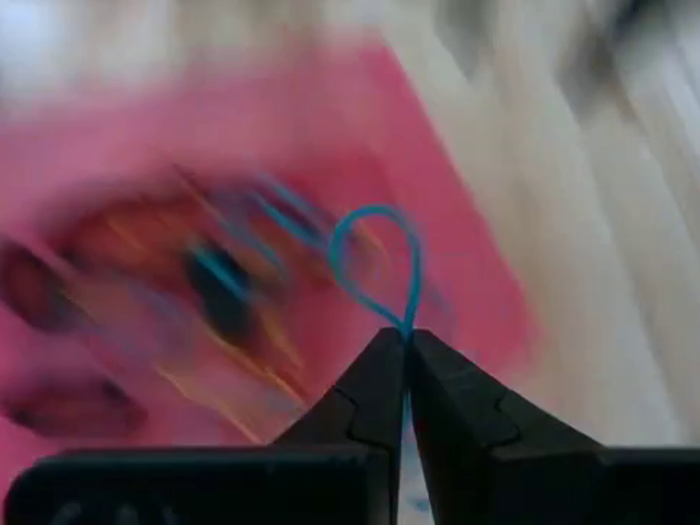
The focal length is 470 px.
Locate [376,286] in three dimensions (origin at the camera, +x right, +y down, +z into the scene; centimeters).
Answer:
(1.4, 1.2, 24.1)

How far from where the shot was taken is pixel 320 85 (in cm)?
31.5

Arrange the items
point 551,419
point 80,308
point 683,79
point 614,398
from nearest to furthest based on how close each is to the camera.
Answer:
point 551,419
point 614,398
point 80,308
point 683,79

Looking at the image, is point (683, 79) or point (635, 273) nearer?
point (635, 273)

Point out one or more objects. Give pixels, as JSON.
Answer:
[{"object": "thin band", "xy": [381, 270]}]

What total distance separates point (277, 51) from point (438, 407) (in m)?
0.315

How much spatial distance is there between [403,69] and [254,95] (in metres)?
0.102

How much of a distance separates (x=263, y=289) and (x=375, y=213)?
0.074 metres

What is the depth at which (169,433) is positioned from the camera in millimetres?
209

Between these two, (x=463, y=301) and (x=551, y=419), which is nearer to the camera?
(x=551, y=419)

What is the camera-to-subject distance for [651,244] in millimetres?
249

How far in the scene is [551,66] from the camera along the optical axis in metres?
0.318

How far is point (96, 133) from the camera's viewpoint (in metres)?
0.299

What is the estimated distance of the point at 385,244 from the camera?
25.3 centimetres

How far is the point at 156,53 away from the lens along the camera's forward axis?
33.6 cm

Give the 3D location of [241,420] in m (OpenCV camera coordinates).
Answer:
(-0.048, 0.071, 0.211)

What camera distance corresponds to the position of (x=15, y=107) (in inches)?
12.30

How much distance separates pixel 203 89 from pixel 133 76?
0.052 meters
